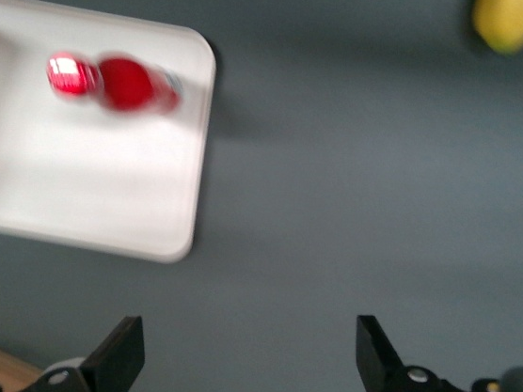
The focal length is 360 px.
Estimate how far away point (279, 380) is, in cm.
48.7
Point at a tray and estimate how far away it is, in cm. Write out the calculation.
Location: (83, 174)
Opposite edges: (54, 241), (96, 13)
Apparent size = √((96 - 54)² + (241 - 13)²) = 232 px
True size ≈ 27.5 cm
Depth = focal length × true size / apparent size = 360 × 27.5 / 232 = 42.7 cm
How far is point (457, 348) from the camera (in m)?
0.473
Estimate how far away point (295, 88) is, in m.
0.409
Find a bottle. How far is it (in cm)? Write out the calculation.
Location: (123, 84)
Opposite edges: (112, 109), (115, 55)
Apparent size = √((115 - 112)² + (109 - 55)²) = 54 px
True size ≈ 4.0 cm
Depth = focal length × true size / apparent size = 360 × 4.0 / 54 = 26.7 cm
